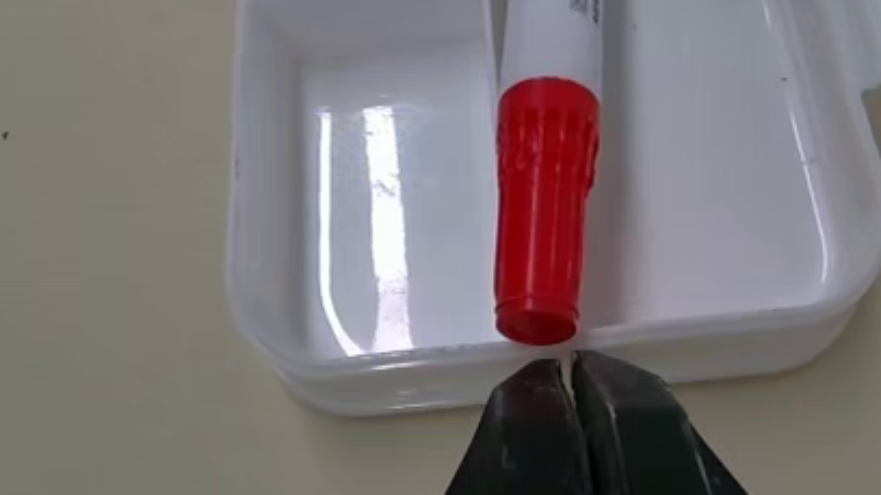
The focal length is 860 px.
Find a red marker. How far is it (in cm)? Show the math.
Pixel: (553, 48)
Endpoints: (505, 58), (600, 62)
Apparent size = √((600 - 505)² + (62 - 58)²) = 95 px
Actual size ≈ 1.3 cm
Depth = focal length × actual size / apparent size = 860 × 1.3 / 95 = 11.8 cm
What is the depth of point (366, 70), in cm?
13.9
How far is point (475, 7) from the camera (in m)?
0.14
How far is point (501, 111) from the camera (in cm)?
11.5
